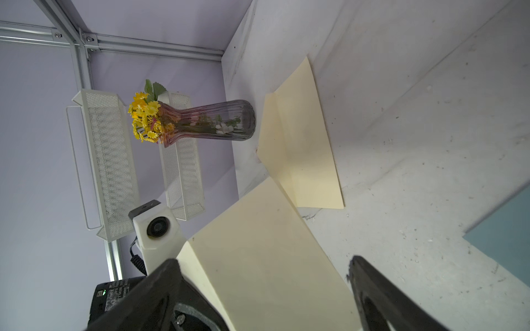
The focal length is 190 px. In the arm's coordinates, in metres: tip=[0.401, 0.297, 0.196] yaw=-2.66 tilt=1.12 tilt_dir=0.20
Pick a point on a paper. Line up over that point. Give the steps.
Paper: pixel (295, 154)
Going straight down, the gripper lands at: (433, 200)
Offset right in the image ≈ -0.206 m
Offset up in the image ≈ 0.009 m
Image right, in the arm's axes = (cos(yaw), sin(yaw)) = (cos(-2.66), sin(-2.66)) = (-0.886, -0.463)
Image up, in the arm's axes = (-sin(yaw), cos(yaw)) = (0.463, -0.886)
Move = offset right · image right + offset up · image up = -0.206 · (-0.886, -0.463) + 0.009 · (0.463, -0.886) = (0.187, 0.087) m
Goal = tip + move = (0.401, 0.297) + (0.187, 0.087) = (0.588, 0.384) m
Distance to move = √(0.187² + 0.087²) = 0.206 m
Already lined up (within 0.02 m)? 0.206 ≥ 0.02, so no
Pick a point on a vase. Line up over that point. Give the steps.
Vase: pixel (225, 121)
Going straight down, the gripper lands at: (433, 200)
Offset right in the image ≈ -0.386 m
Offset up in the image ≈ 0.064 m
Image right, in the arm's axes = (cos(yaw), sin(yaw)) = (cos(-2.66), sin(-2.66)) = (-0.886, -0.463)
Image up, in the arm's axes = (-sin(yaw), cos(yaw)) = (0.463, -0.886)
Move = offset right · image right + offset up · image up = -0.386 · (-0.886, -0.463) + 0.064 · (0.463, -0.886) = (0.372, 0.122) m
Goal = tip + move = (0.401, 0.297) + (0.372, 0.122) = (0.773, 0.419) m
Distance to move = √(0.372² + 0.122²) = 0.391 m
Already lined up (within 0.02 m)? 0.391 ≥ 0.02, so no
